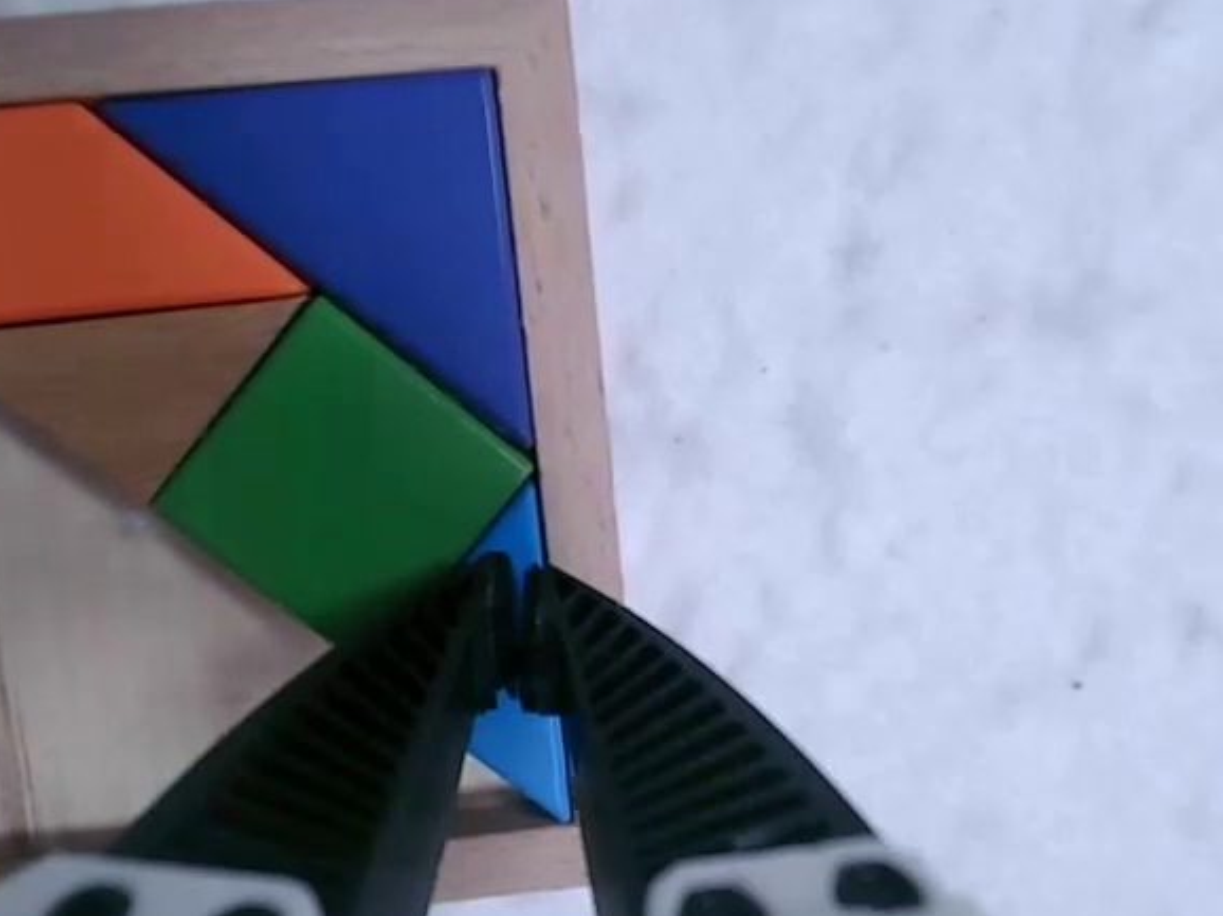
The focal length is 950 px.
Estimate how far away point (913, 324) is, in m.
0.141
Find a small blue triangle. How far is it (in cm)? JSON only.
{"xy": [530, 754], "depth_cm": 13.7}
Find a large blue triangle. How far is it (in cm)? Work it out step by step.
Position in the image: (369, 199)
Endpoints: (311, 282), (477, 70)
Apparent size = √((477 - 311)² + (282 - 70)²) = 269 px
Real size ≈ 3.5 cm
Distance = focal length · real size / apparent size = 950 · 3.5 / 269 = 12.4 cm
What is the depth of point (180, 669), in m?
0.138
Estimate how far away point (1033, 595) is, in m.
0.145
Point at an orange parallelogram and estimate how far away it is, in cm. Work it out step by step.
Position in the image: (39, 206)
Endpoints: (69, 102), (89, 313)
Apparent size = √((89 - 69)² + (313 - 102)²) = 212 px
Real size ≈ 2.6 cm
Distance = focal length · real size / apparent size = 950 · 2.6 / 212 = 11.7 cm
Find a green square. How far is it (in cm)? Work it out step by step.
Position in the image: (348, 474)
Endpoints: (258, 589), (426, 380)
Apparent size = √((426 - 258)² + (589 - 380)²) = 268 px
Real size ≈ 3.6 cm
Distance = focal length · real size / apparent size = 950 · 3.6 / 268 = 12.8 cm
